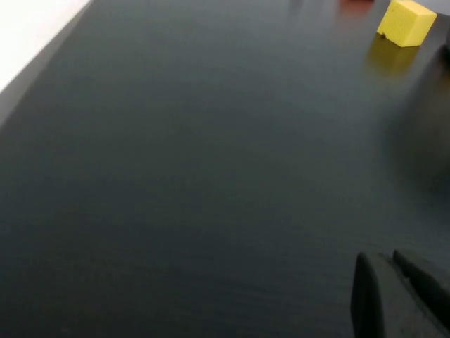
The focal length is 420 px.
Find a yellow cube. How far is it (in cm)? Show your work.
Location: (407, 21)
Endpoints: (385, 12), (426, 34)
Span in pixels = sqrt((426 - 385)^2 + (34 - 12)^2) = 47 px
True span: about 4.8 cm
Distance = focal length * true span / span in pixels = 420 * 4.8 / 47 = 42.9 cm
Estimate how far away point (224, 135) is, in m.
0.250
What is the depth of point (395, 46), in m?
0.437
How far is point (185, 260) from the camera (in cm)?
17.5
